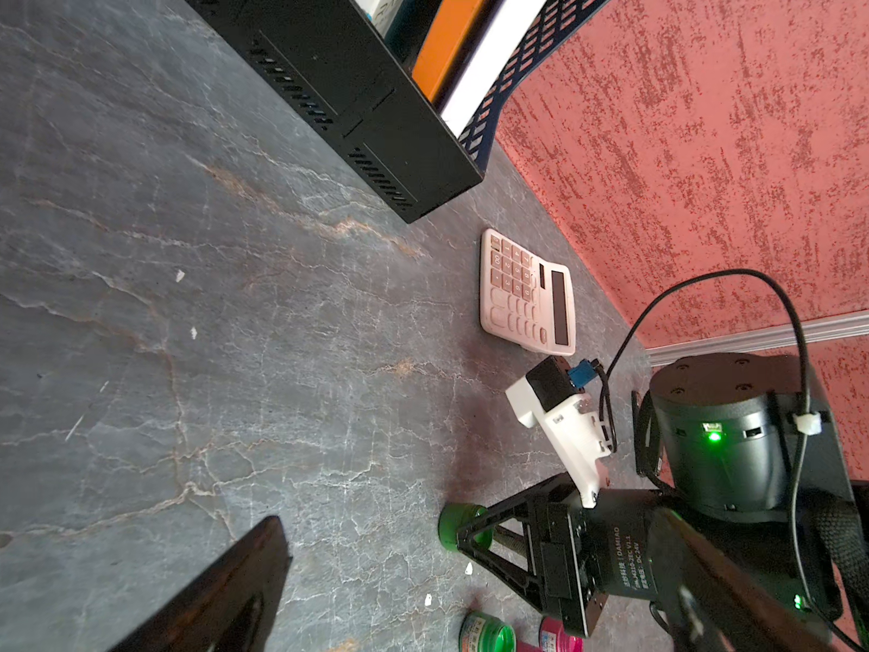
Operator: Before grasping the green paint jar @ (480, 623), what lateral and vertical alignment move is needed?
(a) right 1.0 cm, then up 23.6 cm (b) right 1.0 cm, then down 23.6 cm
Robot: (b) right 1.0 cm, then down 23.6 cm
Operator: What is the projected distance from the fingertips to the calculator @ (527, 313) along the approach direction?
(a) 17.0 cm (b) 4.7 cm (c) 8.9 cm (d) 32.5 cm
Robot: (d) 32.5 cm
Operator: sideways move needed to align with the calculator @ (527, 313)?
(a) right 7.0 cm (b) left 7.0 cm
Robot: (a) right 7.0 cm
Operator: the depth at the green paint jar @ (480, 623)?
(a) 13.9 cm (b) 28.4 cm (c) 119.1 cm (d) 58.2 cm
Robot: (b) 28.4 cm
